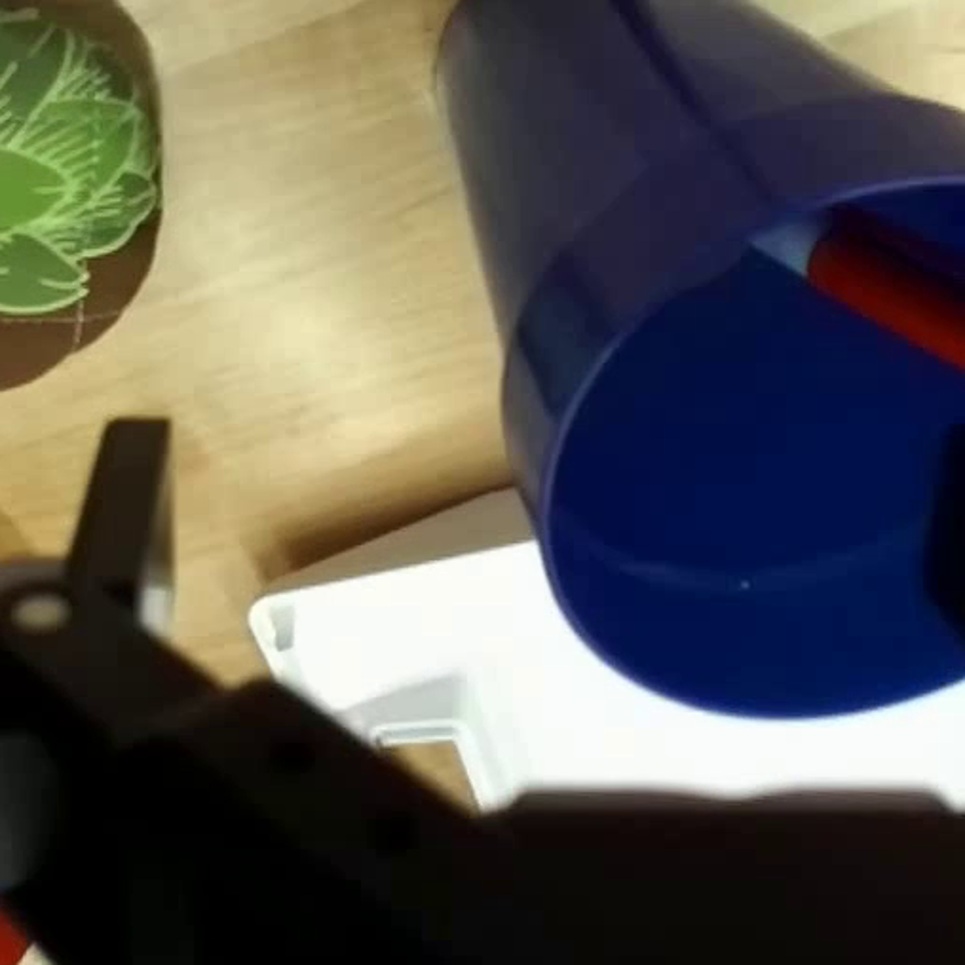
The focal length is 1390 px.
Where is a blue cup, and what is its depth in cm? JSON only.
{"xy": [726, 418], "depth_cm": 24.5}
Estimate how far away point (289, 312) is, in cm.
33.8
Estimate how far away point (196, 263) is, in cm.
32.9
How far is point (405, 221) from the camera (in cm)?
32.8
